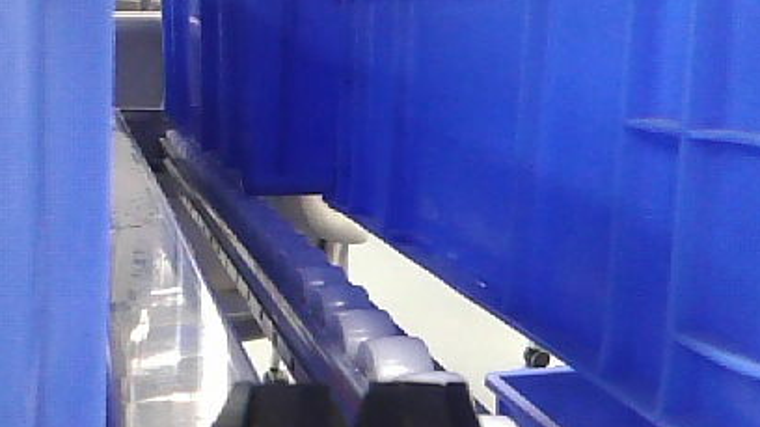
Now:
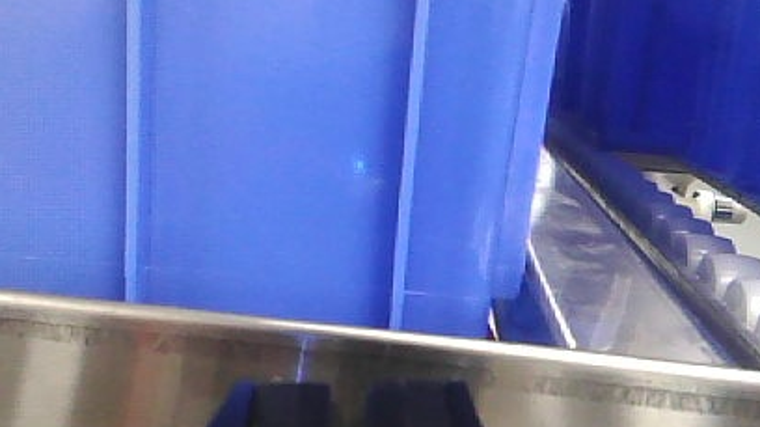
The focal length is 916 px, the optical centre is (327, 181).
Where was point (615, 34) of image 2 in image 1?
[248, 69]
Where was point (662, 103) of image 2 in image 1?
[304, 141]
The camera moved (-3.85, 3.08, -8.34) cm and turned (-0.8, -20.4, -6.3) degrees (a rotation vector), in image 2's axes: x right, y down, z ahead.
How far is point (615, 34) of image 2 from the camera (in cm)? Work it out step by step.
In image 1: (248, 69)
Lens distortion: small
Corrected for the turn = (248, 69) rotated by (0.8, 20.4, 6.3) degrees = (594, 62)
Shift in y = 62 - 34 = 28 px
Pixels from centre = 62 - 181 = -119 px
Depth = (focal length · move down - pixels from centre · move ahead) / shift = (916 · 3.08 - (-119) · (-8.34)) / 28 = (2821.28 - 992.46) / 28 = 1828.82 / 28 = 65.3 cm
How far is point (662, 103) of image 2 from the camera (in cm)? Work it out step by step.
In image 1: (304, 141)
Lens distortion: small
Corrected for the turn = (304, 141) rotated by (0.8, 20.4, 6.3) degrees = (647, 142)
Shift in y = 142 - 103 = 39 px
Pixels from centre = 142 - 181 = -39 px
Depth = (focal length · move down - pixels from centre · move ahead) / shift = (916 · 3.08 - (-39) · (-8.34)) / 39 = (2821.28 - 325.26) / 39 = 2496.02 / 39 = 64.0 cm
